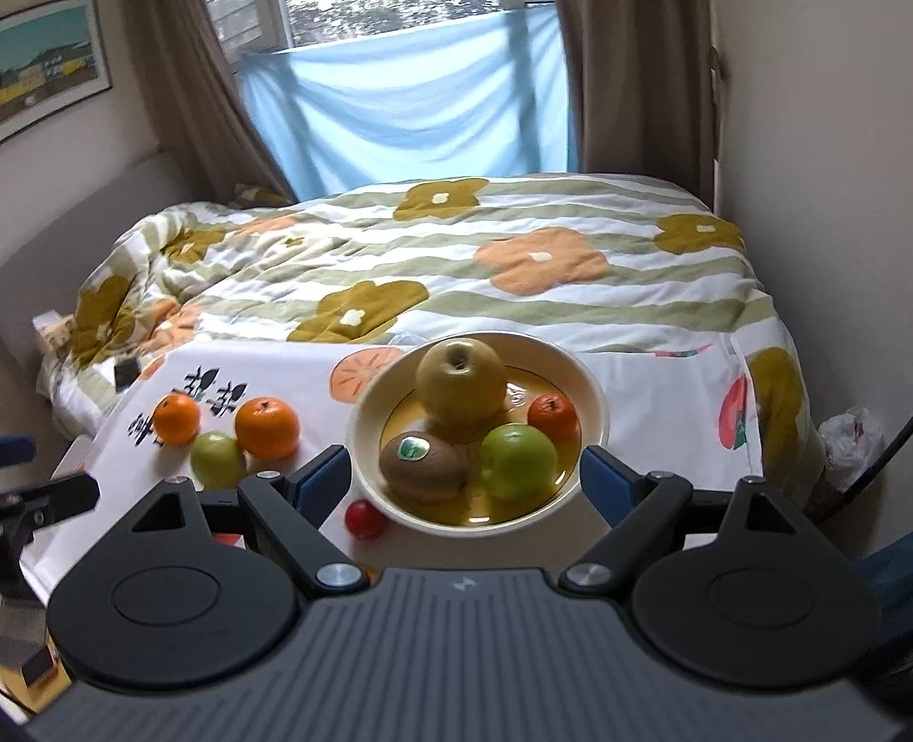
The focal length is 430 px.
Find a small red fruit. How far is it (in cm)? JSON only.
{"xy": [366, 521], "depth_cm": 27.5}
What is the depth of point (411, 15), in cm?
119.8
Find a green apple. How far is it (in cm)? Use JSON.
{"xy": [518, 454], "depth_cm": 26.5}
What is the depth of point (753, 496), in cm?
7.4
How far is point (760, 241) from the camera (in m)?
0.936
